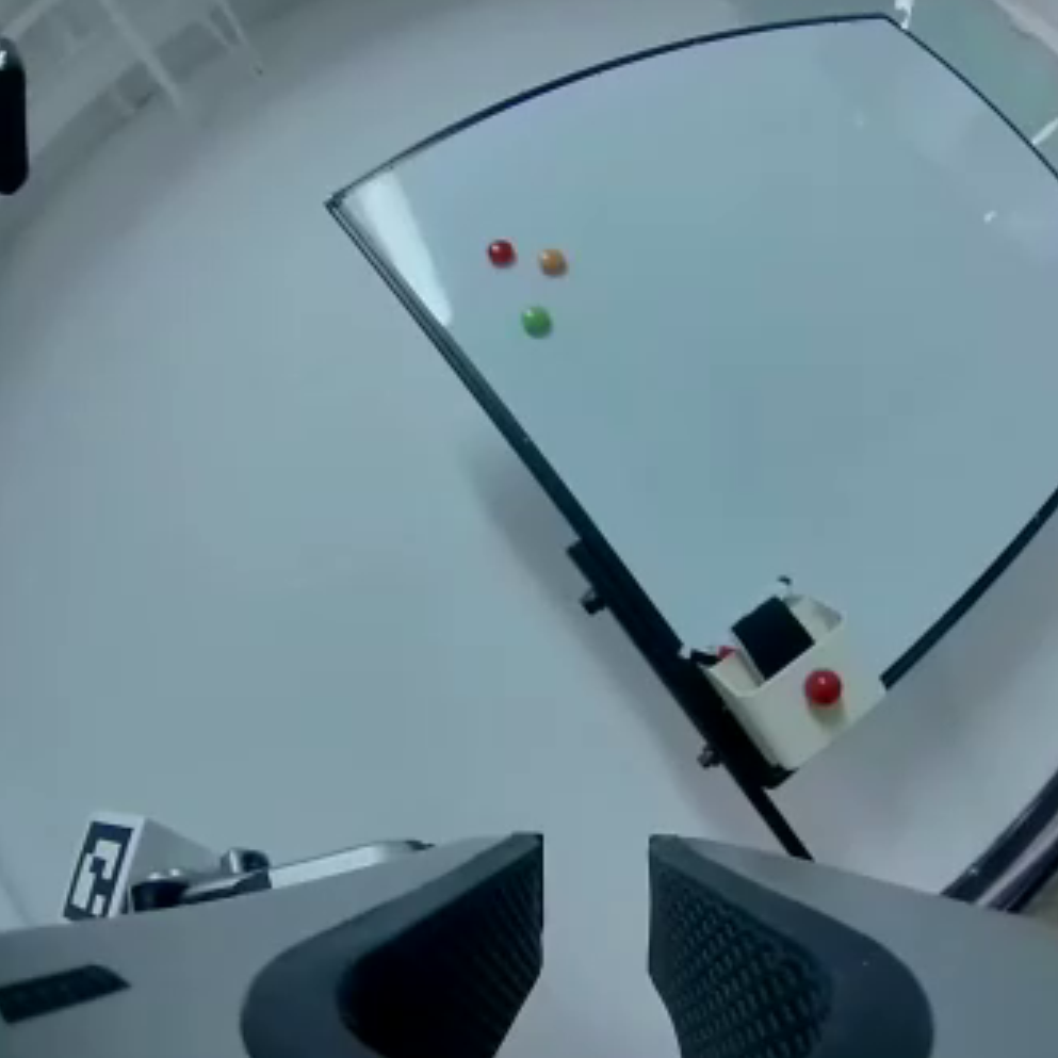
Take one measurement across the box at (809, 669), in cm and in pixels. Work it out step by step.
Real size ≈ 11.7 cm
Edge pixels: (742, 723), (850, 637)
Size in the image = √((850 - 742)² + (723 - 637)²) = 138 px
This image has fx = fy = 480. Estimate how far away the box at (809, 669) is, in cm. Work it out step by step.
Distance from the camera = focal length × real size / size in the image = 480 × 11.7 / 138 = 40.7 cm
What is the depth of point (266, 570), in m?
0.81
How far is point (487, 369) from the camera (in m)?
0.48
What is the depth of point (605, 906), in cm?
83.4
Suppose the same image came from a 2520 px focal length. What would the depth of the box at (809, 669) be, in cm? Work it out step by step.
Distance from the camera = focal length × real size / size in the image = 2520 × 11.7 / 138 = 213.7 cm
